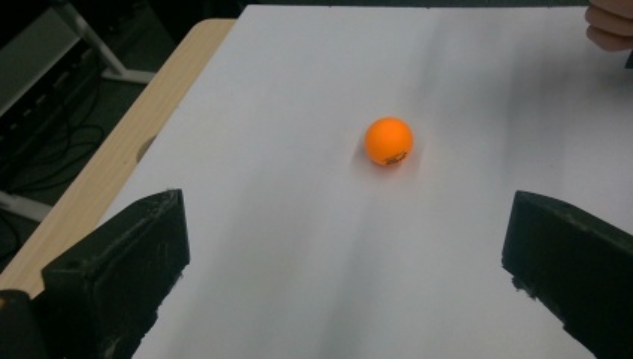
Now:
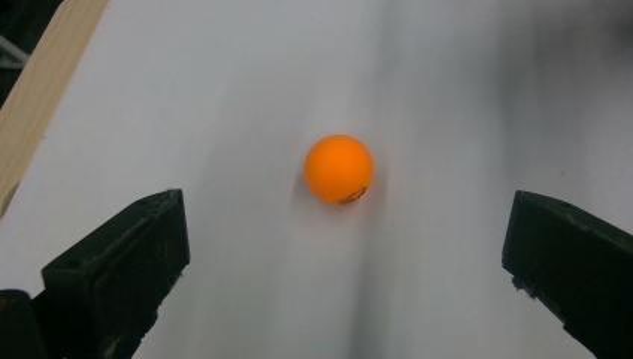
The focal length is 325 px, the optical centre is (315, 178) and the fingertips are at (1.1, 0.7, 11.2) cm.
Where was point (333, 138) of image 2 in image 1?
[387, 118]
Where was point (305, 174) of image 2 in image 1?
[364, 141]
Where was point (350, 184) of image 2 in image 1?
[394, 148]
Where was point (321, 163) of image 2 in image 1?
[376, 134]
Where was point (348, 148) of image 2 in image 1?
[396, 125]
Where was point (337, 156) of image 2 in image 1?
[388, 129]
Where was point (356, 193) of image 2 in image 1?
[398, 155]
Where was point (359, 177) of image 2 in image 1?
[401, 144]
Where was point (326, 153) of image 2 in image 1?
[380, 127]
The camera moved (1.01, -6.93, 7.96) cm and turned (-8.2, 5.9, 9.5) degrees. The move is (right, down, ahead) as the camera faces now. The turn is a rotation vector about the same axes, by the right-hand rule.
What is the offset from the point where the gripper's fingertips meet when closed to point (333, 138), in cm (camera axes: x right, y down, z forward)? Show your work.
Same point in image 1: (387, 118)
Lens distortion: small
Corrected for the turn = (387, 118) rotated by (8.2, -5.9, -9.5) degrees = (340, 61)
Parallax in y = 61 - 138 = -77 px
Pixels from centre = 61 - 178 = -117 px
Depth = (focal length * move down - pixels from centre * move ahead) / parallax = (325 * (-6.93) - (-117) * 7.96) / (-77) = (-2252.25 - (-931.32)) / (-77) = -1320.93 / (-77) = 17.2 cm
Right of the camera = (x - centre x) * depth / focal length = (333 - 315) * 17.2 / 325 = 1.0 cm
Down from the camera = (y - centre y) * depth / focal length = (138 - 178) * 17.2 / 325 = -2.1 cm
Offset = (right, down, depth) - fingertips = (1.0, -2.1, 17.2) - (1.1, 0.7, 11.2) = (-0.1, -2.8, 6.0) cm
Would the fingertips close on that exact spot? no
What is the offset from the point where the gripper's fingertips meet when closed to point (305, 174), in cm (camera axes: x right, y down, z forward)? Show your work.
Same point in image 1: (364, 141)
Lens distortion: small
Corrected for the turn = (364, 141) rotated by (8.2, -5.9, -9.5) degrees = (320, 88)
Parallax in y = 88 - 174 = -86 px
Pixels from centre = 88 - 178 = -90 px
Depth = (focal length * move down - pixels from centre * move ahead) / parallax = (325 * (-6.93) - (-90) * 7.96) / (-86) = (-2252.25 - (-716.4)) / (-86) = -1535.85 / (-86) = 17.9 cm
Right of the camera = (x - centre x) * depth / focal length = (305 - 315) * 17.9 / 325 = -0.6 cm
Down from the camera = (y - centre y) * depth / focal length = (174 - 178) * 17.9 / 325 = -0.2 cm
Offset = (right, down, depth) - fingertips = (-0.6, -0.2, 17.9) - (1.1, 0.7, 11.2) = (-1.7, -0.9, 6.7) cm
Would the fingertips close on that exact spot? no
